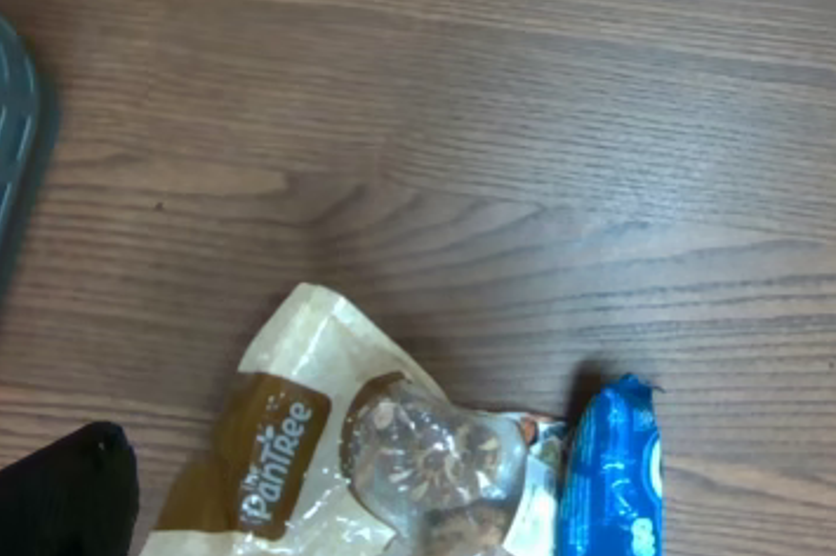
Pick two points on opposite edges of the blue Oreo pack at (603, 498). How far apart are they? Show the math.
Real size ≈ 4.6 cm
Edges: (561, 497), (660, 500)
Size in pixels = √((660 − 561)² + (500 − 497)²) = 99 px
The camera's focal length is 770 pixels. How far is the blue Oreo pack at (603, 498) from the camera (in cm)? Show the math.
Distance = focal length × real size / size in pixels = 770 × 4.6 / 99 = 35.8 cm
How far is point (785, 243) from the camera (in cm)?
40.5
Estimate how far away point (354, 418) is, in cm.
34.6
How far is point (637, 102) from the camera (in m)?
0.405
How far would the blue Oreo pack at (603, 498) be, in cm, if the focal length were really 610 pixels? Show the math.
Distance = focal length × real size / size in pixels = 610 × 4.6 / 99 = 28.3 cm
